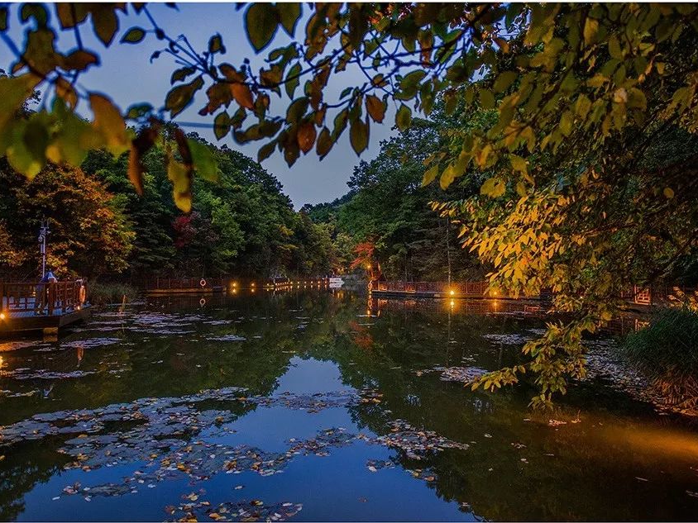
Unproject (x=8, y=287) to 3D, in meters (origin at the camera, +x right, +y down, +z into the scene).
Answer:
(-10.23, 0.80, 13.95)

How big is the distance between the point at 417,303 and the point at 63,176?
20.7 meters

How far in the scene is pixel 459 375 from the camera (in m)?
9.96

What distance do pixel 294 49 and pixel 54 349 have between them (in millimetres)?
13237

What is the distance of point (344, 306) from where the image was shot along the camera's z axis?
2998cm

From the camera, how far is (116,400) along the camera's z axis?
781 centimetres

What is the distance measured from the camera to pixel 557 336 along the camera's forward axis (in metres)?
3.72

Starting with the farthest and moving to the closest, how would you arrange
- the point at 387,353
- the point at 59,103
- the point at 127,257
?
the point at 127,257 > the point at 387,353 > the point at 59,103

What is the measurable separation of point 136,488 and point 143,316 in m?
17.4

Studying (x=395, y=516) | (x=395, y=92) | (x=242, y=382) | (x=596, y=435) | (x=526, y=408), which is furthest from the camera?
(x=242, y=382)

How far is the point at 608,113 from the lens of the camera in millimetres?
2116

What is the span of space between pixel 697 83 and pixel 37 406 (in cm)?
902

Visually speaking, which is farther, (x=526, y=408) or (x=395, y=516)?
(x=526, y=408)

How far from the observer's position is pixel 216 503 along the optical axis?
435 cm

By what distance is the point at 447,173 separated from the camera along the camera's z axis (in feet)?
6.08

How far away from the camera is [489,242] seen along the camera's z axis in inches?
135

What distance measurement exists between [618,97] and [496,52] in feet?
7.88

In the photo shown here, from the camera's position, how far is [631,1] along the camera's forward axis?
5.40 feet

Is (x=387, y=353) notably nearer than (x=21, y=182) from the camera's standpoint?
Yes

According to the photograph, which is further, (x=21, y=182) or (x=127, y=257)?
(x=127, y=257)

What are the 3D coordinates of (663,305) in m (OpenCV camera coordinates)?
(9.95, 1.39, 14.69)

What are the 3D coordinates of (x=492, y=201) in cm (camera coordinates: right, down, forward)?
(131, -55, 425)

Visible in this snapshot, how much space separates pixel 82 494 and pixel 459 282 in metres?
31.9
